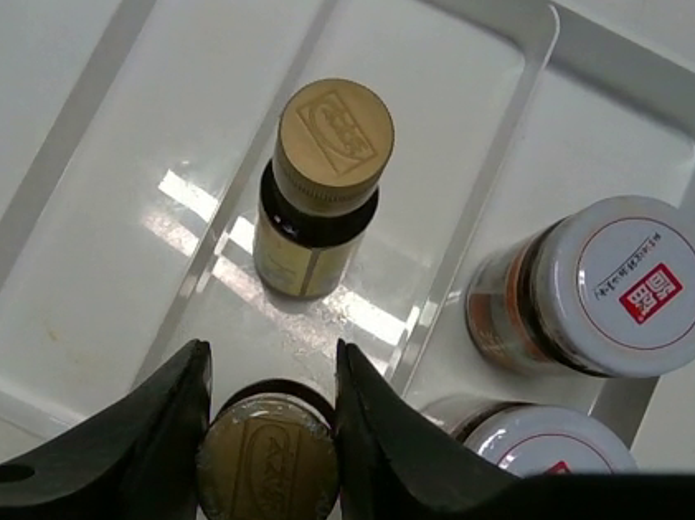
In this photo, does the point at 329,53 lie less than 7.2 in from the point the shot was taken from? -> no
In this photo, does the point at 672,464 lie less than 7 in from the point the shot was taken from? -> no
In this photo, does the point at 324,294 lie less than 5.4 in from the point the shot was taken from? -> no
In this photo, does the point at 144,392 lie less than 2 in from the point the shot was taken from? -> no
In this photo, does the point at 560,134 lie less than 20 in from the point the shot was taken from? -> yes
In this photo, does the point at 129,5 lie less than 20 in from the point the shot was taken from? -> yes
